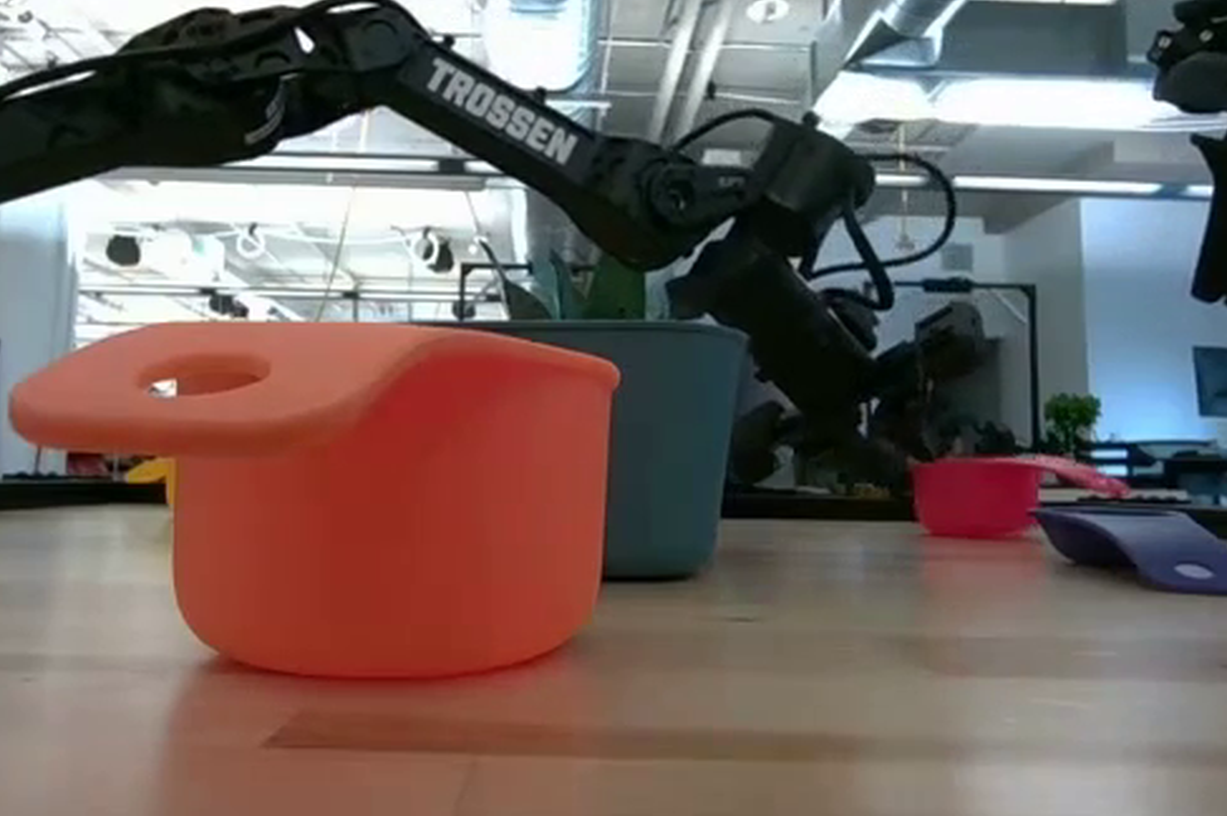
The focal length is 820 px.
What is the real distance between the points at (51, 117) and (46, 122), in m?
0.003
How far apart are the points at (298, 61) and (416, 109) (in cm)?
7.3
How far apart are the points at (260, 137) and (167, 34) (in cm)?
6.8
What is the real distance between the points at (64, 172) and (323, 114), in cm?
14.1
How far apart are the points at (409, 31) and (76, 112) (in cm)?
17.4
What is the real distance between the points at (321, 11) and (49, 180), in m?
0.167
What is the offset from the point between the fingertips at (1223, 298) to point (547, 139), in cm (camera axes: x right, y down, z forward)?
-34.1, -9.6, 5.5
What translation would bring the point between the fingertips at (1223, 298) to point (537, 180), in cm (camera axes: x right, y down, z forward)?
-34.8, -7.9, 7.6
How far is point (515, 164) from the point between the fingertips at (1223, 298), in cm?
37.7
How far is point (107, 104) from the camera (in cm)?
41.2
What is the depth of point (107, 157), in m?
0.432
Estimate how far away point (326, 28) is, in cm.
43.3
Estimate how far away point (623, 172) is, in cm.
46.4
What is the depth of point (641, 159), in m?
0.467
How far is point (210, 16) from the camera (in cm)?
40.8
